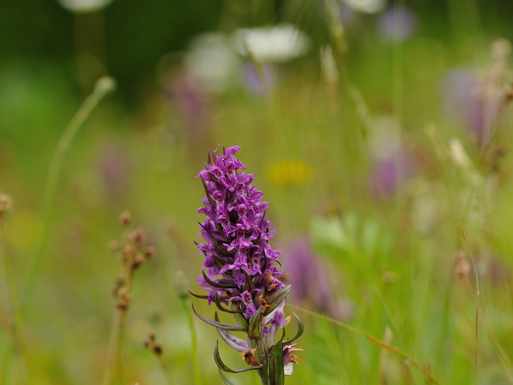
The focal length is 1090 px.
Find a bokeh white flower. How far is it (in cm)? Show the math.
Pixel: (271, 42)
Edges: (234, 42), (310, 43)
Apparent span = sqrt((310 - 234)^2 + (43 - 42)^2) = 76 px
Actual span: about 5.2 cm
Distance from the camera = focal length * actual span / apparent span = 1090 * 5.2 / 76 = 74.6 cm
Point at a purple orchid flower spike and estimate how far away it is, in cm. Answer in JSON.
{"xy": [249, 292], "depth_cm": 36.3}
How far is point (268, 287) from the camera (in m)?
0.365
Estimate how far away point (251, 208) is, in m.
0.357
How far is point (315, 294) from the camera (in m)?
0.594
